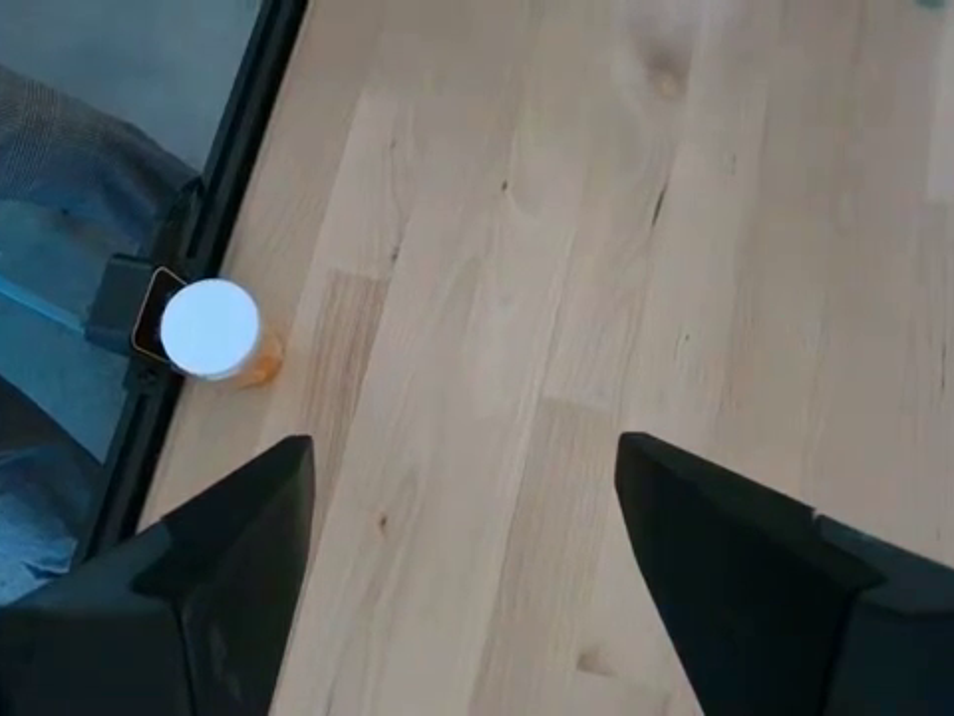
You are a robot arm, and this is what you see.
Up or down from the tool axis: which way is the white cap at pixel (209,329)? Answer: Down
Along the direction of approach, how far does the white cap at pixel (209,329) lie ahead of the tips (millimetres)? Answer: 182 millimetres
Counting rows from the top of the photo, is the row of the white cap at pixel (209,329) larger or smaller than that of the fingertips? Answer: Smaller
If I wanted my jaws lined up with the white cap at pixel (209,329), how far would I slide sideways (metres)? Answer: Left: 0.106 metres
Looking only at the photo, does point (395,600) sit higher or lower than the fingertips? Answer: Lower
